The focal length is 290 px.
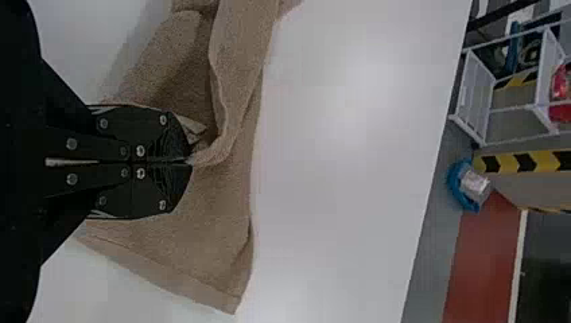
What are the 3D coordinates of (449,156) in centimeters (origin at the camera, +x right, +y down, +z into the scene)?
(103.9, -2.2, 189.9)

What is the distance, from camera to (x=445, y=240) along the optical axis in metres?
1.82

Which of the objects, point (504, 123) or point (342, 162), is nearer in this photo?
point (342, 162)

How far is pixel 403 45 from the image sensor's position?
42.7 centimetres

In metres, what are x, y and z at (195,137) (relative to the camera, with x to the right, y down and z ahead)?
(-0.080, -0.019, 0.248)

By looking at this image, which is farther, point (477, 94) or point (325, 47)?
point (477, 94)

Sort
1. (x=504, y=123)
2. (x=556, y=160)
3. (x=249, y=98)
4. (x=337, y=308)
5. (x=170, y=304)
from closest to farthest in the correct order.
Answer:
(x=170, y=304) → (x=249, y=98) → (x=337, y=308) → (x=556, y=160) → (x=504, y=123)

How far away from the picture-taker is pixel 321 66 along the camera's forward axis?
343 millimetres

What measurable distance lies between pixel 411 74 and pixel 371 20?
0.330 ft

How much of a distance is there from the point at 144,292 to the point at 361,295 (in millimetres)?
239

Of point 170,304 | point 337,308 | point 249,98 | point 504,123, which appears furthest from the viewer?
point 504,123

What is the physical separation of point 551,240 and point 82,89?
12.242ft

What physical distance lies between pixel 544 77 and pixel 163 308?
212.6 cm

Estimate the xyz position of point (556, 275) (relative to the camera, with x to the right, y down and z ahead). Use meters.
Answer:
(2.523, 1.088, 2.748)

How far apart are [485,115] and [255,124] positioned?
2.26 metres

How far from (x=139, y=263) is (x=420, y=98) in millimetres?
417

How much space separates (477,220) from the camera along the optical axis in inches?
80.18

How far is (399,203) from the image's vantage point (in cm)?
39.5

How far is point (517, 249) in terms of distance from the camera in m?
2.34

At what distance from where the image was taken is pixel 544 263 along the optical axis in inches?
103.79

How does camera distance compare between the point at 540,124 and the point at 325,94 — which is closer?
the point at 325,94

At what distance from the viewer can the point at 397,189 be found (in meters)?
0.40

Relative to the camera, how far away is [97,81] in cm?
22.6
